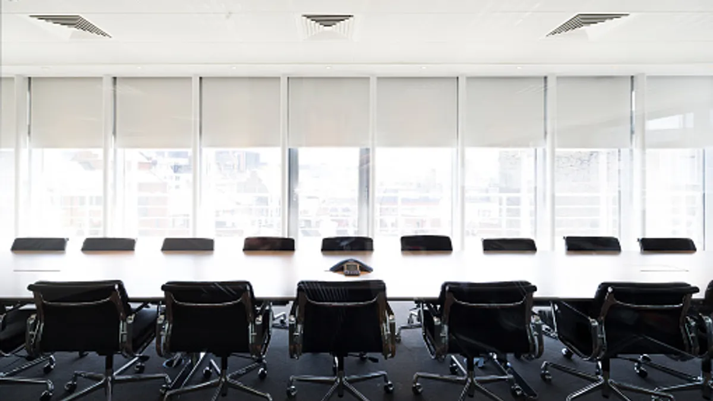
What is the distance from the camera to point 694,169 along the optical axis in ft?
17.3

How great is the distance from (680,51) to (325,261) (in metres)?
4.94

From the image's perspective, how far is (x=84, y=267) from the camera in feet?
9.36

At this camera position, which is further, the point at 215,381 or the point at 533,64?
the point at 533,64

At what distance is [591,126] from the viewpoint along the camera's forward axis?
17.0 ft

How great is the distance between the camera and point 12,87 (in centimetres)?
512

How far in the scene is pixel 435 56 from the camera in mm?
4316

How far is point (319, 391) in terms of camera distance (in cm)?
244

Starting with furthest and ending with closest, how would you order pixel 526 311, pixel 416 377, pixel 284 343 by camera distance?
pixel 284 343, pixel 416 377, pixel 526 311

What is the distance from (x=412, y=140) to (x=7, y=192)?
5.99 meters

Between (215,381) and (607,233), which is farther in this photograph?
(607,233)

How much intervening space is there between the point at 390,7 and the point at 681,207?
17.7 feet

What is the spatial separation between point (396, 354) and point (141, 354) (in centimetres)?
196

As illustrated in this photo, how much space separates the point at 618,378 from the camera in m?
2.58

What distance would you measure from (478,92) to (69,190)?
6.27m

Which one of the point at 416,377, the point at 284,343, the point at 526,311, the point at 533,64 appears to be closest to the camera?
the point at 526,311

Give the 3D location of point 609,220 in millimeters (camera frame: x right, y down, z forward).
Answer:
(3832, 305, 5285)

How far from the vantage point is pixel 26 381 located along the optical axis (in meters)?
2.33

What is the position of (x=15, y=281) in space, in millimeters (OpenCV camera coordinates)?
(-2304, 550, 2363)

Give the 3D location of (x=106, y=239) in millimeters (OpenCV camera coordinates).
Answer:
(-2607, 408, 3639)

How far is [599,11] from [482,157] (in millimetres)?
2306

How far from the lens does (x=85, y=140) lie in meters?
5.14

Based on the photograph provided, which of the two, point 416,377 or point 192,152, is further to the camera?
point 192,152
